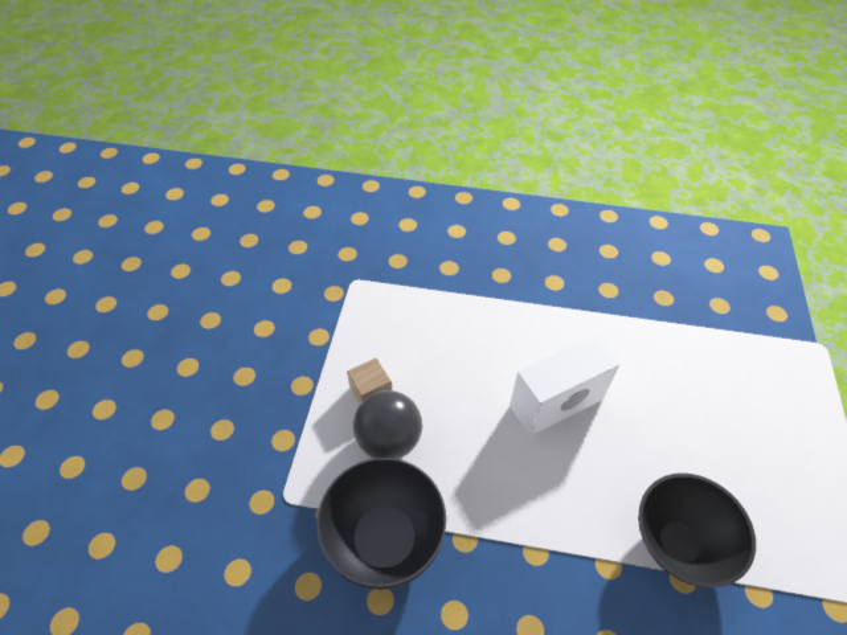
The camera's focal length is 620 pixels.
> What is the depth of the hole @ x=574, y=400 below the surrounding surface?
0.8 cm
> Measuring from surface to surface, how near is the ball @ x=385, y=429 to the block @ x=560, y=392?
8.2 cm
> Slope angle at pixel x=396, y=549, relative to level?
0 degrees
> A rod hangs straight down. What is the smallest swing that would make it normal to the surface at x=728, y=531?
55 degrees
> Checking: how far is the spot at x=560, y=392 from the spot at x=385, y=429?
14.0 cm
